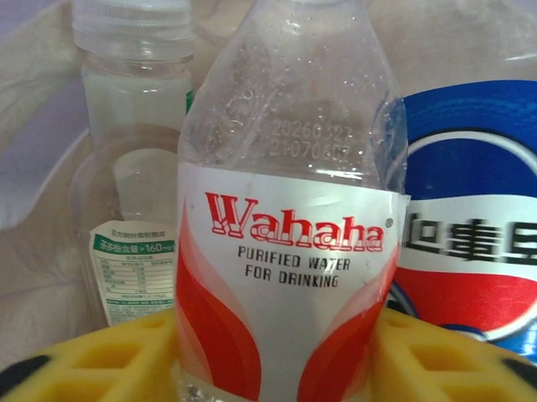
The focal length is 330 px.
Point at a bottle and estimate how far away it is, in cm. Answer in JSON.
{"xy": [291, 201], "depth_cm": 6.2}
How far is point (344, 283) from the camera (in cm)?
6.7
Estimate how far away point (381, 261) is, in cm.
7.0
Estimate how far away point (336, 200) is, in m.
0.063
